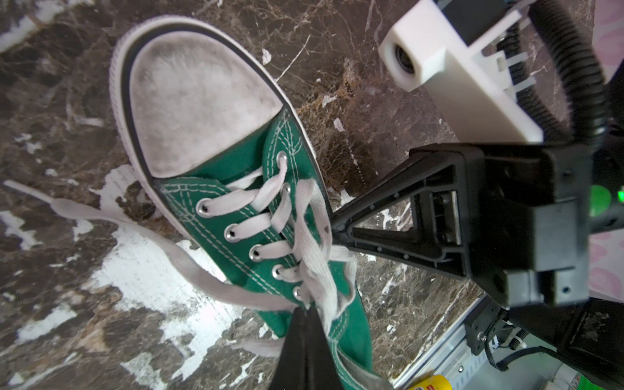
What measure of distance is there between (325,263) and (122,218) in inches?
4.60

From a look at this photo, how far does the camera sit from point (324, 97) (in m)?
0.16

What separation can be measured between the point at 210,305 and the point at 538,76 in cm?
45.1

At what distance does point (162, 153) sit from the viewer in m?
0.09

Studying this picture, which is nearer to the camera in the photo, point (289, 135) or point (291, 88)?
point (289, 135)

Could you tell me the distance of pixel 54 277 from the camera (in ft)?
0.38

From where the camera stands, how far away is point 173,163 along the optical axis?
9.5cm

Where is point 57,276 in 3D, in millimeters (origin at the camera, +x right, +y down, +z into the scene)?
(-131, 41, 116)

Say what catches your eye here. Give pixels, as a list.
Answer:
- laces (305,243)

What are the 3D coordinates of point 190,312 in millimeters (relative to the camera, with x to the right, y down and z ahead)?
(-77, 75, 149)

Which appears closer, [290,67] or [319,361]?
[319,361]

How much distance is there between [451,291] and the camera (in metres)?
0.29

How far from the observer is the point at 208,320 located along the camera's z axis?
0.15 meters

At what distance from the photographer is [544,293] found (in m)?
0.09

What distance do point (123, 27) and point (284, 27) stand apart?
3.48 inches

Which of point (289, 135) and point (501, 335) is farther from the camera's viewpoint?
point (501, 335)

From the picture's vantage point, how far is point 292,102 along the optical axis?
154 millimetres

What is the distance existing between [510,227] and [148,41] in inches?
6.70
